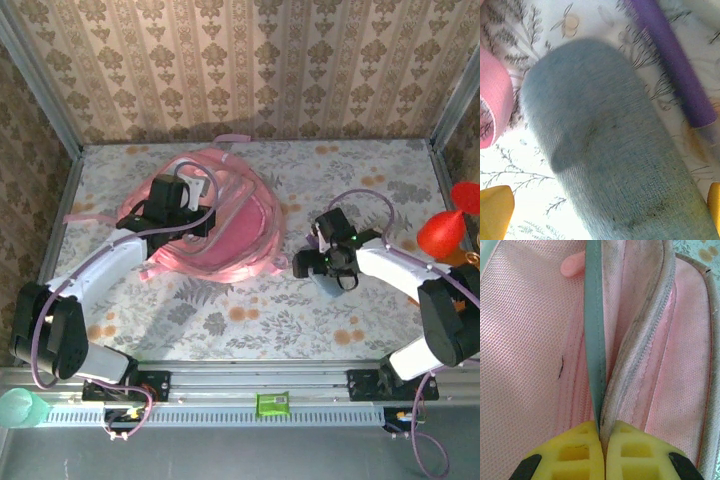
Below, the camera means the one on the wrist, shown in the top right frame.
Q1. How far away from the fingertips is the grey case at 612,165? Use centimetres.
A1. 2 centimetres

